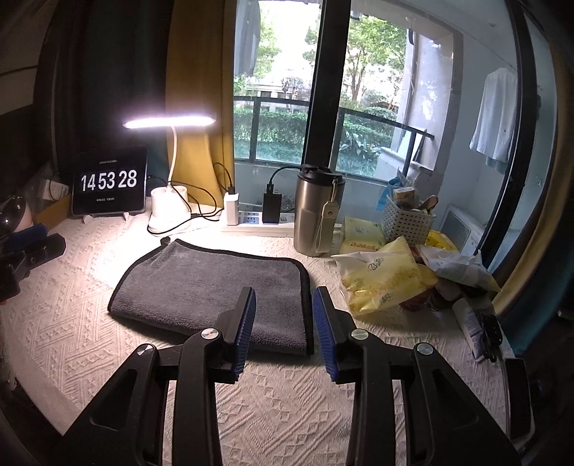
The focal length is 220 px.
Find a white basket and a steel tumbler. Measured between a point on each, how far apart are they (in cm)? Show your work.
White basket: pixel (405, 219), depth: about 40.5 cm
Steel tumbler: pixel (316, 215), depth: about 38.3 cm
Gap across the image: about 19.4 cm
Depth gap = 40.5 - 38.3 = 2.2 cm
Total distance = sqrt(gap across the image^2 + depth gap^2) = sqrt(19.4^2 + 2.2^2) = 19.5 cm
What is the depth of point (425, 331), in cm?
27.1
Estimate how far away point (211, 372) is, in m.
0.065
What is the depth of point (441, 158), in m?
1.650
